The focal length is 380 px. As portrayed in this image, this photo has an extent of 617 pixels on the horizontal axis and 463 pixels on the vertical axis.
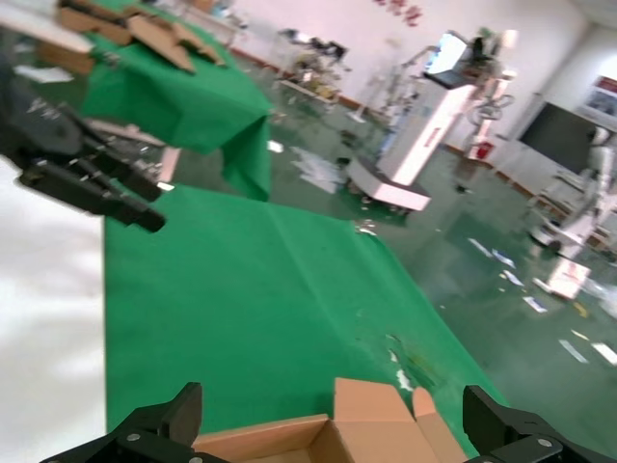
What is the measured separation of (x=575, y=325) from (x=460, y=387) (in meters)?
3.076

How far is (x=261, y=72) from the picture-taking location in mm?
4889

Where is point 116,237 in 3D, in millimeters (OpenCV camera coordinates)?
(-264, 5, 511)

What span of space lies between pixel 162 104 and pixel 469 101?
2.295m

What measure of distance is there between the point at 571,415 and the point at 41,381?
251.0 cm

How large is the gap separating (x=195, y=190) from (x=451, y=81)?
2456 mm

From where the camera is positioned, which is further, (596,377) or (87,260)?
(596,377)

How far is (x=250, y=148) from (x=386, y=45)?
4526mm

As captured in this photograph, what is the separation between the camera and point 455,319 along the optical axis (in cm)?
228.2

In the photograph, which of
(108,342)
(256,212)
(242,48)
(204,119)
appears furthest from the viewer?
(242,48)

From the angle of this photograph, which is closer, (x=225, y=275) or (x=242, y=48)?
(x=225, y=275)

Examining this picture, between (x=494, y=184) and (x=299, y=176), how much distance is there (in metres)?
4.113

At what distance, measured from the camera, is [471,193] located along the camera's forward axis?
4906 millimetres

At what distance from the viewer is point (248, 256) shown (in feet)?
2.007

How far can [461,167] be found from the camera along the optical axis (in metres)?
5.844

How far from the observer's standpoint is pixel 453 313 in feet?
7.621

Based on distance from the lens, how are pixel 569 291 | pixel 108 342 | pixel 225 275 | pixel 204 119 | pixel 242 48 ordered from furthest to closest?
pixel 242 48 → pixel 569 291 → pixel 204 119 → pixel 225 275 → pixel 108 342

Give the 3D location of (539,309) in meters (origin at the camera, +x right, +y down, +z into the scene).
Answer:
(1.804, 0.592, 2.951)

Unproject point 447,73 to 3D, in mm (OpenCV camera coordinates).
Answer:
(980, -1144, 2679)

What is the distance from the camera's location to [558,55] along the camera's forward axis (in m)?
5.596

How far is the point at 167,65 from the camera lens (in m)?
1.194

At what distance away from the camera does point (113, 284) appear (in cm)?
44.7

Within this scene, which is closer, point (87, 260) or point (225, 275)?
point (87, 260)
